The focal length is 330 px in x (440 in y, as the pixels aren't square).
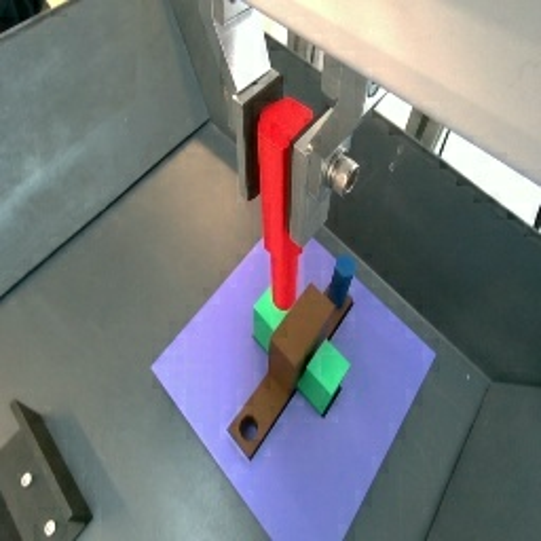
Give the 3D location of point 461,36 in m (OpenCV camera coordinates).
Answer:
(0.035, -0.031, 0.059)

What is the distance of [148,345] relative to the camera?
42.8 cm

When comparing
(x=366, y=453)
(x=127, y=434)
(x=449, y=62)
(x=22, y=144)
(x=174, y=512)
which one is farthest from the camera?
(x=22, y=144)

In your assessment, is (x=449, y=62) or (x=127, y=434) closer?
(x=449, y=62)

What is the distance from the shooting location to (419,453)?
383mm

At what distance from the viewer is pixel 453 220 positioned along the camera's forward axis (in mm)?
362

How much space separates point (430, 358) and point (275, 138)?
0.33 metres

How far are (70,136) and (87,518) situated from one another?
38.6cm

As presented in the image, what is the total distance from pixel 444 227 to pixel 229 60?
13.18 inches

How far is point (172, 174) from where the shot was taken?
21.49 inches

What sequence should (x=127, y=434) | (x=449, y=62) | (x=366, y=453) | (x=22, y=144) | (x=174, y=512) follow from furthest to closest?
(x=22, y=144)
(x=127, y=434)
(x=174, y=512)
(x=366, y=453)
(x=449, y=62)

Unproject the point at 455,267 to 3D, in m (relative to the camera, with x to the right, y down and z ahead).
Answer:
(0.224, -0.003, 0.384)

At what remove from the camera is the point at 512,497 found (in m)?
0.32

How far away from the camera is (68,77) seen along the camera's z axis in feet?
1.57

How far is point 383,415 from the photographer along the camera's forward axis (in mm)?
346

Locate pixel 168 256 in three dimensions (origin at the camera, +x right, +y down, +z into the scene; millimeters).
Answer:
(-141, -15, 482)

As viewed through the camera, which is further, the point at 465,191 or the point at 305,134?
the point at 465,191

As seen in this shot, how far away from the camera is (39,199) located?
465 millimetres

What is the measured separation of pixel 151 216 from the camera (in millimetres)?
510

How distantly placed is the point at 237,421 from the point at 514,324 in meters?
0.31

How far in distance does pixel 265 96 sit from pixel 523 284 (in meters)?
0.34

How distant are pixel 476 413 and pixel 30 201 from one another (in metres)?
0.63

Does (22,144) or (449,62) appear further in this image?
(22,144)
